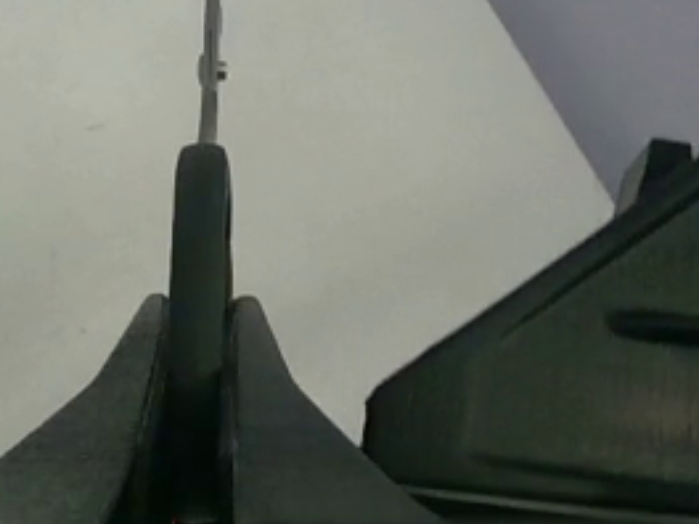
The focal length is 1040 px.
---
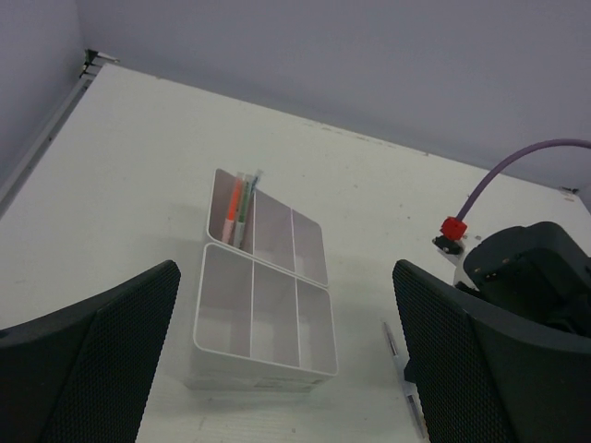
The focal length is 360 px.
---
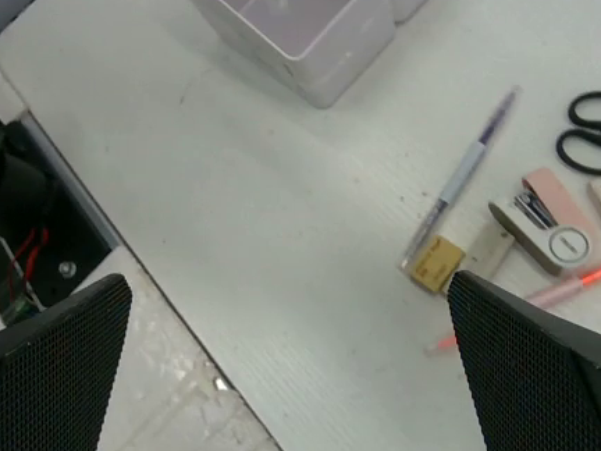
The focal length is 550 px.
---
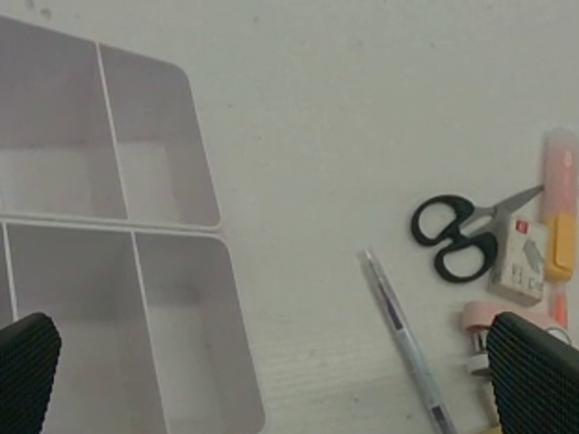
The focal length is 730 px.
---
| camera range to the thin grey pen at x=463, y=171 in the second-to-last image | 37.0 cm |
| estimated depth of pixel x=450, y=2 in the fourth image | 55.2 cm |
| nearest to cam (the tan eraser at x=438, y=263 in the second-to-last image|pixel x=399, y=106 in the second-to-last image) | the tan eraser at x=438, y=263 in the second-to-last image |
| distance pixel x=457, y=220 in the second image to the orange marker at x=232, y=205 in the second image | 23.8 cm |
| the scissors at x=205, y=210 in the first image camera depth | 14.5 cm |
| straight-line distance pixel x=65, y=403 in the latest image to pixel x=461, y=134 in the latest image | 31.1 cm |
